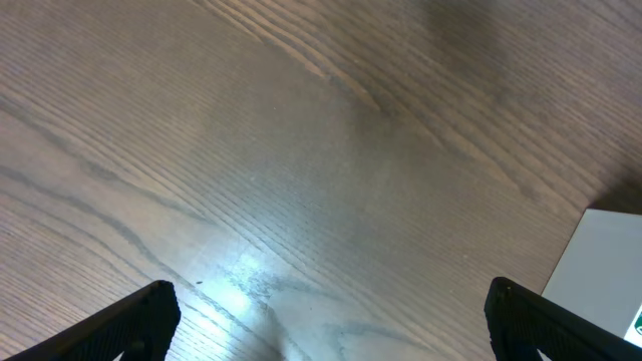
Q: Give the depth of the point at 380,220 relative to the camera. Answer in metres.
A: 0.32 m
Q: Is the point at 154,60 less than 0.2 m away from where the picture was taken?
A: No
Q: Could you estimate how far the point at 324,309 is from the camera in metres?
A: 0.32 m
